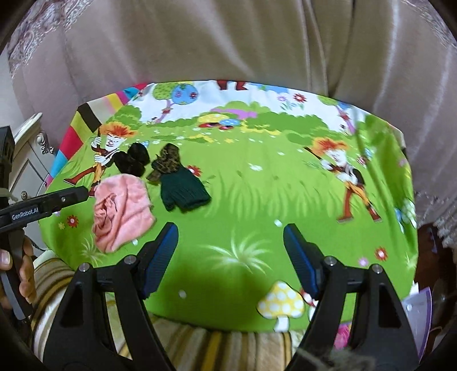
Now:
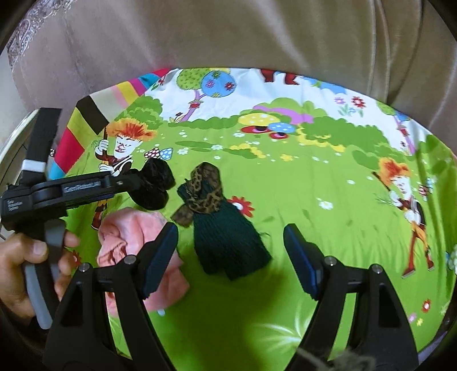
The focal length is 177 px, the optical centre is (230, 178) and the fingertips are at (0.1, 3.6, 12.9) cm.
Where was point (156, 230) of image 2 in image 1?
[137, 185]
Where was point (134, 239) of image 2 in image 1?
[121, 191]
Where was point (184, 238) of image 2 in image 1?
[154, 191]
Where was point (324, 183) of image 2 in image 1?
[257, 154]
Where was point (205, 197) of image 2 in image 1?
[168, 161]
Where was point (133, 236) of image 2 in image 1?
[121, 189]
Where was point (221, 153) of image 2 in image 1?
[182, 141]
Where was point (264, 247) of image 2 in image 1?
[205, 190]
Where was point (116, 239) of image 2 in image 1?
[108, 192]
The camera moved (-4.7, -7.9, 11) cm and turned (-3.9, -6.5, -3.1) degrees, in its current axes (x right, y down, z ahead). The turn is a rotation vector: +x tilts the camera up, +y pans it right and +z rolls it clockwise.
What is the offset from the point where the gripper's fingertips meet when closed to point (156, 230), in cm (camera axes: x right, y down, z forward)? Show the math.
In image 1: (137, 185)
Lens distortion: too large to triangulate
Depth by eye ≈ 19.3 cm
Right of the camera ≈ -9.0 cm
Down from the camera ≈ 6.3 cm
Offset = (right, down, depth) - fingertips = (-9.0, 6.3, 19.3) - (0.1, 3.6, 12.9) = (-9.1, 2.7, 6.4) cm
Between the fingers? no
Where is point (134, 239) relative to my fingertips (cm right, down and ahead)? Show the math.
In image 1: (121, 191)
Lens distortion: too large to triangulate
Depth by eye ≈ 17.8 cm
Right of the camera ≈ -11.5 cm
Down from the camera ≈ 7.3 cm
Offset = (right, down, depth) - fingertips = (-11.5, 7.3, 17.8) - (0.1, 3.6, 12.9) = (-11.6, 3.7, 4.9) cm
Between the fingers? no
